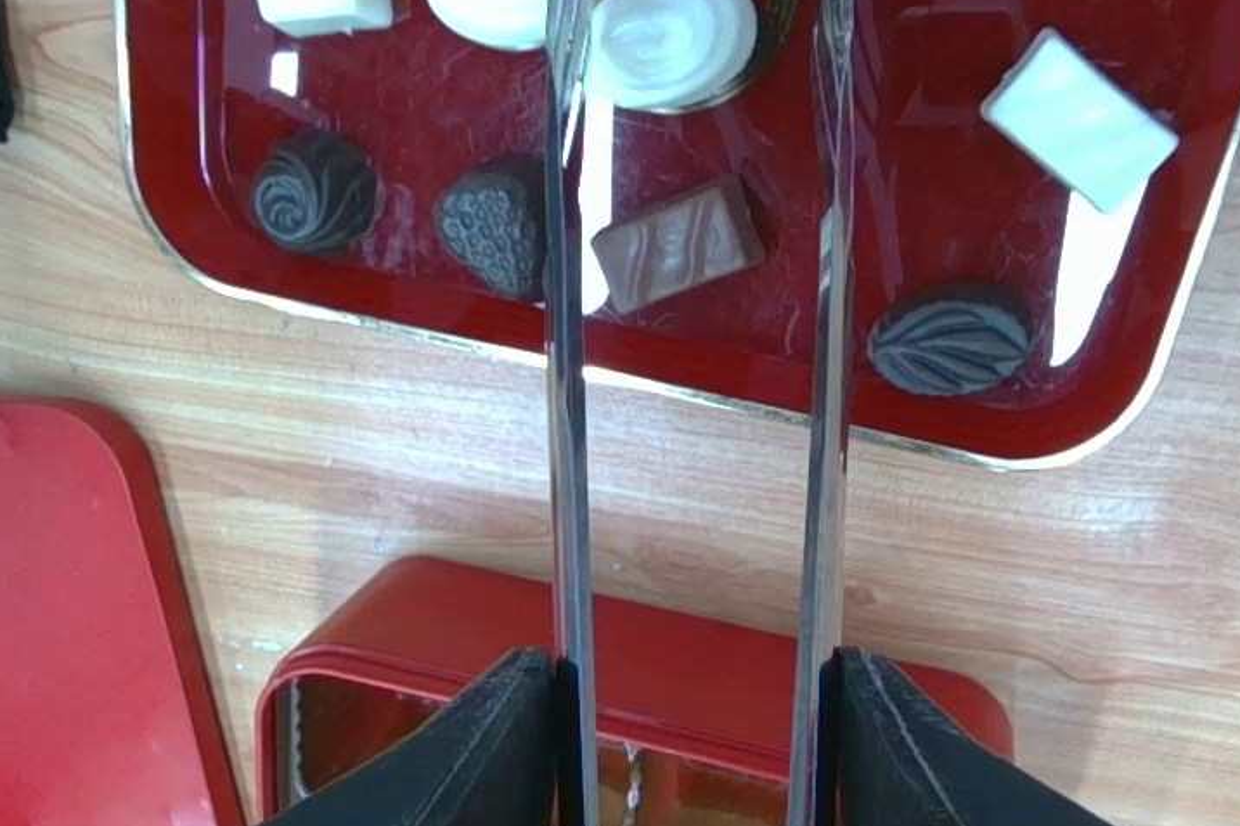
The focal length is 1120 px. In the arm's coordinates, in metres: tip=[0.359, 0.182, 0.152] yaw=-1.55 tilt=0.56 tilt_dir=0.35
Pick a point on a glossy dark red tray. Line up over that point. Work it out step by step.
Glossy dark red tray: at (1183, 236)
Spot straight below the gripper: (803, 424)
Error right in the image ≈ 0.078 m
Error up in the image ≈ 0.047 m
Image right, in the arm's axes = (cos(yaw), sin(yaw)) = (cos(-1.55), sin(-1.55)) = (0.021, -1.000)
Image up, in the arm's axes = (-sin(yaw), cos(yaw)) = (1.000, 0.021)
Move = error right × image right + error up × image up = 0.078 × (0.021, -1.000) + 0.047 × (1.000, 0.021) = (0.049, -0.077) m
New position = tip + move = (0.359, 0.182) + (0.049, -0.077) = (0.408, 0.105) m
Length of the move = √(0.049² + (-0.077)²) = 0.091 m
Lined up before moving (within 0.02 m)? 0.091 ≥ 0.02, so no
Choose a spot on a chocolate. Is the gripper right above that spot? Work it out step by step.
Chocolate: at (678, 239)
Spot straight below the gripper: (803, 424)
Error right in the image ≈ -0.026 m
Error up in the image ≈ 0.046 m
Image right, in the arm's axes = (cos(yaw), sin(yaw)) = (cos(-1.55), sin(-1.55)) = (0.021, -1.000)
Image up, in the arm's axes = (-sin(yaw), cos(yaw)) = (1.000, 0.021)
Move = error right × image right + error up × image up = -0.026 × (0.021, -1.000) + 0.046 × (1.000, 0.021) = (0.045, 0.027) m
New position = tip + move = (0.359, 0.182) + (0.045, 0.027) = (0.404, 0.209) m
Length of the move = √(0.045² + 0.027²) = 0.052 m
Lined up (within 0.02 m)? 0.052 ≥ 0.02, so no
